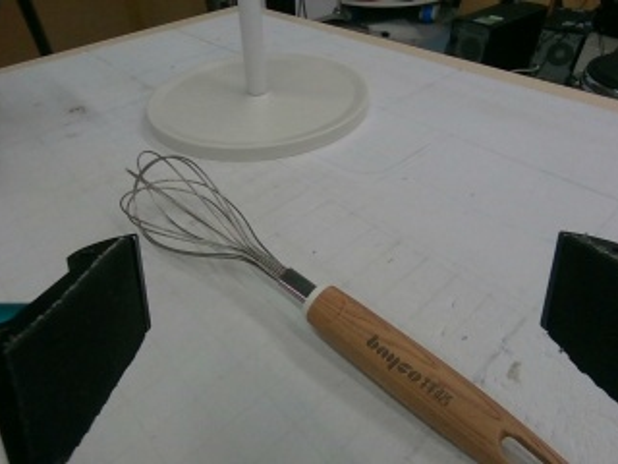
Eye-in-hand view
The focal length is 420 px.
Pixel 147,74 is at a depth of 479 millimetres.
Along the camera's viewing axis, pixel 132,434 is 171 millimetres out.
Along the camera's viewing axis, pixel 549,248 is 246 millimetres out.
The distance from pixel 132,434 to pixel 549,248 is 237 millimetres.
